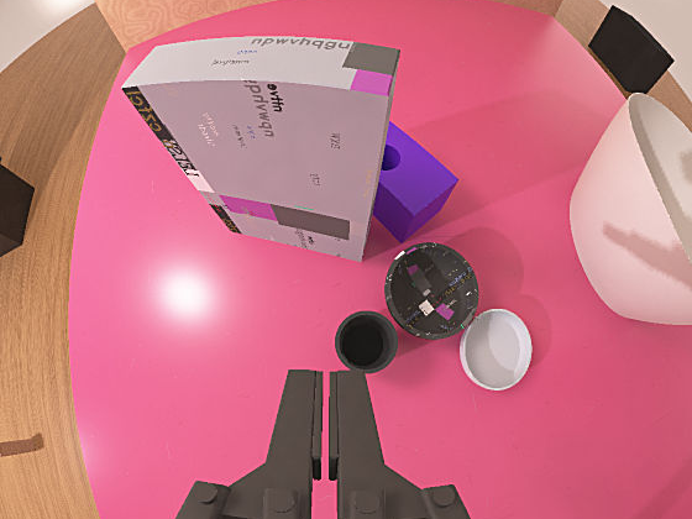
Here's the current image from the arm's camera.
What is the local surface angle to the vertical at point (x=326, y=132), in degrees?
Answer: 0
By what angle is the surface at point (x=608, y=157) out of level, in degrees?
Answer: 83
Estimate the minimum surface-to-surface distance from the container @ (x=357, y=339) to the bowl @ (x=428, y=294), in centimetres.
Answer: 0.7
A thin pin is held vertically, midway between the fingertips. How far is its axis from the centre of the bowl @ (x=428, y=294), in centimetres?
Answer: 10.2
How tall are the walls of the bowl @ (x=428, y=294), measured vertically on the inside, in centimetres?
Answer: 3.2
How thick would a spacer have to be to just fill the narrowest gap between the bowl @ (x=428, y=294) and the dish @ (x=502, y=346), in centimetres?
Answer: 0.7
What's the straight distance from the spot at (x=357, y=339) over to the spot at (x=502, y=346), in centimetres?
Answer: 13.7
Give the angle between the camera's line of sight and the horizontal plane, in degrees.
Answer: 71
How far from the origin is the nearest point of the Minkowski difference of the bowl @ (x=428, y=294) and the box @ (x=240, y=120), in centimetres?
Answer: 2.6
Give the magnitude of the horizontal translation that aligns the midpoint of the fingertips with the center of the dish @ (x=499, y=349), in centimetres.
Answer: 14.4
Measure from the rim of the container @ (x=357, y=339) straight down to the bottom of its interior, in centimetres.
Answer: 4.3
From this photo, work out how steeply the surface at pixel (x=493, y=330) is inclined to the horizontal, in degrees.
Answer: 0
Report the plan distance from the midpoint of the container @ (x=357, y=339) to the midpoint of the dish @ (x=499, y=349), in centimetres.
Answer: 12.1
